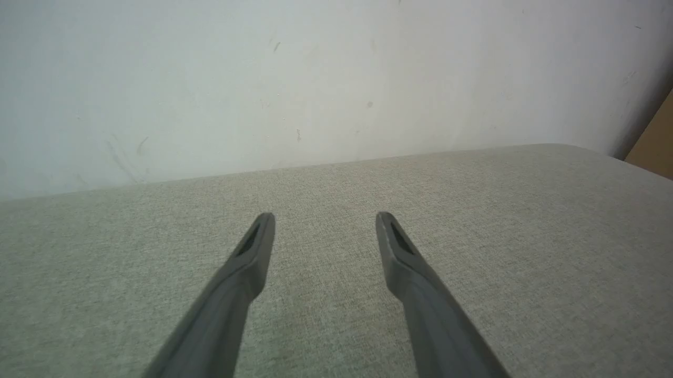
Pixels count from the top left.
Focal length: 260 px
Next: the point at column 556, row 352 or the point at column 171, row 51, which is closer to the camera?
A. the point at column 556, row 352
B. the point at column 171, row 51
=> A
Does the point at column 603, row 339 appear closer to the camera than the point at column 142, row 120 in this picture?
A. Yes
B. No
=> A
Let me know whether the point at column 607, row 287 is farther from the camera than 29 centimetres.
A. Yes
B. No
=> B
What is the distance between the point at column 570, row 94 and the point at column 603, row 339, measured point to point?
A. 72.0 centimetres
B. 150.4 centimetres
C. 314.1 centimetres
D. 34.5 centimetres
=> A
